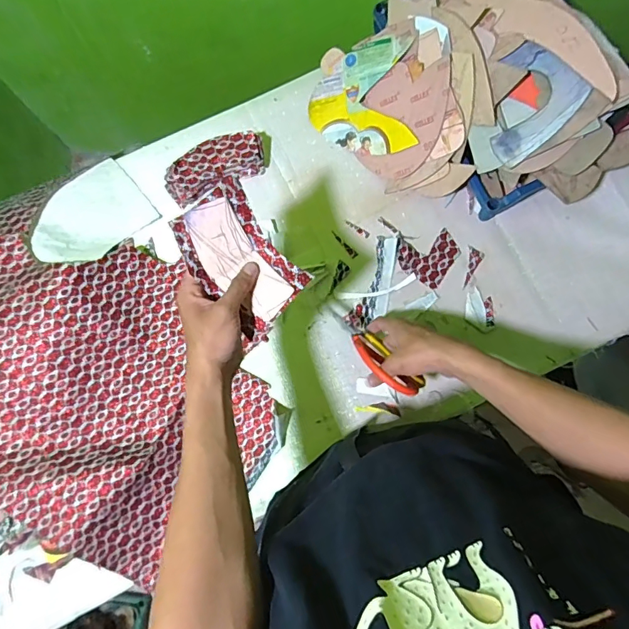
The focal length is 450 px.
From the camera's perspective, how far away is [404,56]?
2.188 feet

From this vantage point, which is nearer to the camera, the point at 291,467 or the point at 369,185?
the point at 291,467

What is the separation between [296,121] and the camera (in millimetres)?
740

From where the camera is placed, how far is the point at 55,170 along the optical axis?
1.398m

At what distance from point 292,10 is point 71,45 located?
0.515 meters

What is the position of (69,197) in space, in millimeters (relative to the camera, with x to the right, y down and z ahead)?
(-376, -180, 693)

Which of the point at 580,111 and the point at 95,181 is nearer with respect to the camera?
the point at 580,111

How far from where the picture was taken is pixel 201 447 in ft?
1.318

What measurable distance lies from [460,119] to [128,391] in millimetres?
612

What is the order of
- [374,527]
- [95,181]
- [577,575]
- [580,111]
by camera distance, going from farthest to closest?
[95,181], [580,111], [374,527], [577,575]

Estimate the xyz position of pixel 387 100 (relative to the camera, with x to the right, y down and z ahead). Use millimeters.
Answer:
(111, -324, 685)

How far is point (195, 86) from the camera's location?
1207 millimetres

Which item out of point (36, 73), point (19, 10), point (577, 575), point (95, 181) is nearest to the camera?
point (577, 575)

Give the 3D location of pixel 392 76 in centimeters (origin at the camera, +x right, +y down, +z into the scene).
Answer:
(11.7, -35.5, 67.6)

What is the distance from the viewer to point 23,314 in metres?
0.604

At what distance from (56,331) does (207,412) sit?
321mm

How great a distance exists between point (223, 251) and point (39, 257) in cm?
34.7

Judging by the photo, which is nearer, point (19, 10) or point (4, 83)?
point (19, 10)

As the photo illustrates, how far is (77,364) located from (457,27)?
0.704m

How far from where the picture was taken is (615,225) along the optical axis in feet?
2.321

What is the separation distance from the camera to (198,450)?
1.309 feet

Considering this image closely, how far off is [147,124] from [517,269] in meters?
1.158

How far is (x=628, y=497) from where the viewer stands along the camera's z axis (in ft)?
1.237
